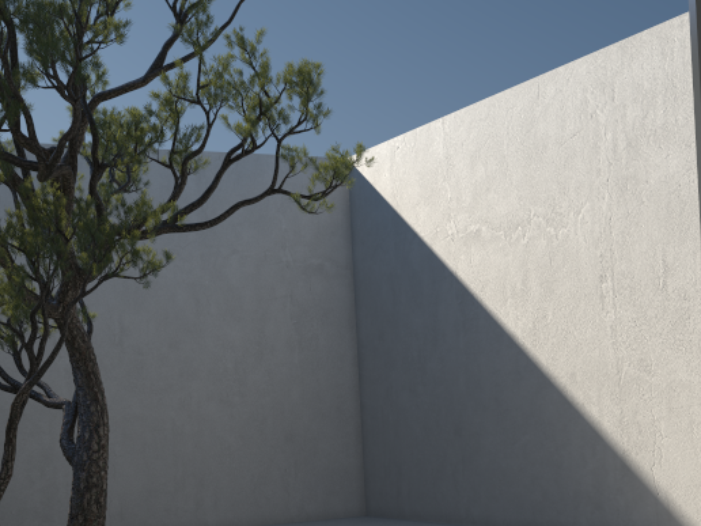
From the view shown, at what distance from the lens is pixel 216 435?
859 cm

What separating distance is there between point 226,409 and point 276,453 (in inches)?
20.4

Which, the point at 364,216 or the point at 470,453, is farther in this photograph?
the point at 364,216

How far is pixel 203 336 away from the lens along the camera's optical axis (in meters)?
8.65

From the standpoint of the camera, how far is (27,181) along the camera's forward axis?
15.6ft

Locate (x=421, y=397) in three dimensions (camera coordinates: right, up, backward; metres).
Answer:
(0.50, -0.95, -8.53)

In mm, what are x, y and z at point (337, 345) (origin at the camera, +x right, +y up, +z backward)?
(-98, -631, -9212)

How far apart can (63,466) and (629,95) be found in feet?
14.0

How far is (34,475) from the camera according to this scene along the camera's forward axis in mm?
7868

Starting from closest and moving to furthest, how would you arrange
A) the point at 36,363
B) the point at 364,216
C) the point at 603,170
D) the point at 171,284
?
the point at 36,363 → the point at 603,170 → the point at 171,284 → the point at 364,216

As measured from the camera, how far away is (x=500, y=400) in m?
7.78

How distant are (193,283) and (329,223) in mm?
1240

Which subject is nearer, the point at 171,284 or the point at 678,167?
the point at 678,167

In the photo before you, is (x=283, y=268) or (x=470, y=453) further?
(x=283, y=268)

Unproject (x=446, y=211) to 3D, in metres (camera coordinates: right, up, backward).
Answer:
(0.64, 0.34, -8.34)

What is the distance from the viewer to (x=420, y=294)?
8.58 m

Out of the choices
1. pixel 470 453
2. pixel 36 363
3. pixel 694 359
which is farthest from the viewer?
pixel 470 453

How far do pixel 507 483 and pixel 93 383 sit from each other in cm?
340

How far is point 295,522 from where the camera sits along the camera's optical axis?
28.9ft

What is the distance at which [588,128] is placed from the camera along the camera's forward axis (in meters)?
7.18

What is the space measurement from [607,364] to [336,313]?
9.07ft

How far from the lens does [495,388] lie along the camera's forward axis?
7830mm

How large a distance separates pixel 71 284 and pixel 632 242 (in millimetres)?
3236
